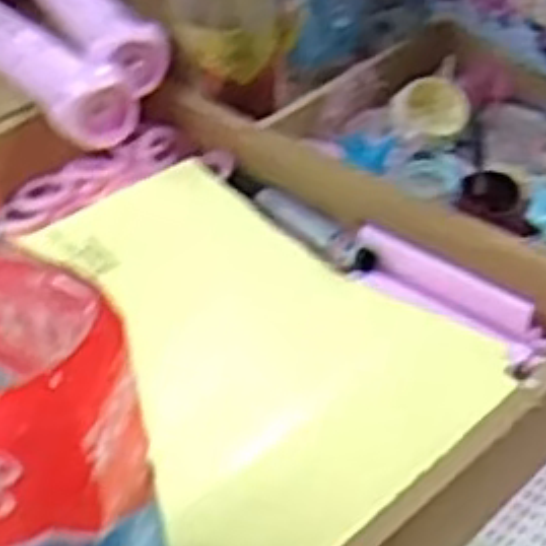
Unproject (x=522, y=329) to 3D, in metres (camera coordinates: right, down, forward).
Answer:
(0.129, 0.029, 0.635)

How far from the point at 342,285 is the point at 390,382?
0.237 feet

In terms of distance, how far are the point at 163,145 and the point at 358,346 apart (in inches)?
8.48

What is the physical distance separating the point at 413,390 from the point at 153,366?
0.438 feet

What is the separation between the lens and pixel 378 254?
0.681m

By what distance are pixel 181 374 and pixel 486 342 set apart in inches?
6.24

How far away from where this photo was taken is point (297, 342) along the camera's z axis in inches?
25.83

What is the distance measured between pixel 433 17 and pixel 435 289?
0.889 ft

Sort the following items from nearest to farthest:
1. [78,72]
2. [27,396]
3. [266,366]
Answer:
1. [27,396]
2. [266,366]
3. [78,72]

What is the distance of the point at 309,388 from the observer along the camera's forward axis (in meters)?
0.639

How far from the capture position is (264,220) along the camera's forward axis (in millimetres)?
717

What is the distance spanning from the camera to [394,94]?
81.2 centimetres

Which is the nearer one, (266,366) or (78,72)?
(266,366)

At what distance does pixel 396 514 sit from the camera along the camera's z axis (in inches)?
19.72

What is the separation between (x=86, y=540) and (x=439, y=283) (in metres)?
0.292

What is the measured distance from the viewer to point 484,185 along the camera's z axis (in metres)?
0.718

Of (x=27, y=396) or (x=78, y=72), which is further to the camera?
(x=78, y=72)

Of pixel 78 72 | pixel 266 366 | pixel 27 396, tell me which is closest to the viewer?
pixel 27 396

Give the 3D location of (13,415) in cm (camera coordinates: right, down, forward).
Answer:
(-8.4, 4.6, 40.5)

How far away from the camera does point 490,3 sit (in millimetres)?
819

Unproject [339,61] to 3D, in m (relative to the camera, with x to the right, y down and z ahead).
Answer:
(0.046, -0.144, 0.839)

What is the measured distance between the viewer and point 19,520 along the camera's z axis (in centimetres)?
42.0
